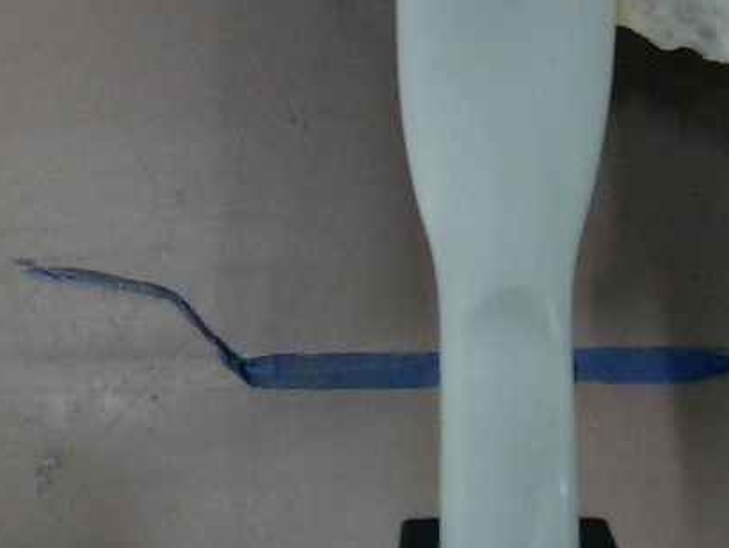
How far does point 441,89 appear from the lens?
5.61 inches

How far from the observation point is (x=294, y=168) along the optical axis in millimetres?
223

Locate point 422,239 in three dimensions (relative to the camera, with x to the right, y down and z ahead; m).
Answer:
(0.015, -0.009, 0.218)

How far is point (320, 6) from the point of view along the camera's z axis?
0.704 ft

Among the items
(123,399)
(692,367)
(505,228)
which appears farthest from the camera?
(123,399)

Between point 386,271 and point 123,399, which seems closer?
point 386,271

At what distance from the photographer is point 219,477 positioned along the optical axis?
0.789 ft

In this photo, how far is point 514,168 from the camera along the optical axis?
140 millimetres

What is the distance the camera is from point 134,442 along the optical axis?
244 millimetres

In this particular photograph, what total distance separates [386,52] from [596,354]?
9.6 cm

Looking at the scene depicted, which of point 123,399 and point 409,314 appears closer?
point 409,314

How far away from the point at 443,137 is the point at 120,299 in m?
0.129

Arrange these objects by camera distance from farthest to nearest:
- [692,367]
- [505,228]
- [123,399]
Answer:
[123,399] > [692,367] > [505,228]

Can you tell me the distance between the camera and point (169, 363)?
0.238 m

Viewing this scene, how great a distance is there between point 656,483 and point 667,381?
28 mm

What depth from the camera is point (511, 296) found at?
14.0 centimetres

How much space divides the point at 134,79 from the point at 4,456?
117 millimetres

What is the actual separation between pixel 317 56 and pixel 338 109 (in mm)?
15

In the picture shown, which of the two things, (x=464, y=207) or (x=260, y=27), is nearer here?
(x=464, y=207)

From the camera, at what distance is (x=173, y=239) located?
0.232 m

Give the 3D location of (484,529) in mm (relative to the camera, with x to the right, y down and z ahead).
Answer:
(20, 42, 136)

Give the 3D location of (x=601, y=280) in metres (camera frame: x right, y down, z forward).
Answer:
(0.062, 0.002, 0.211)
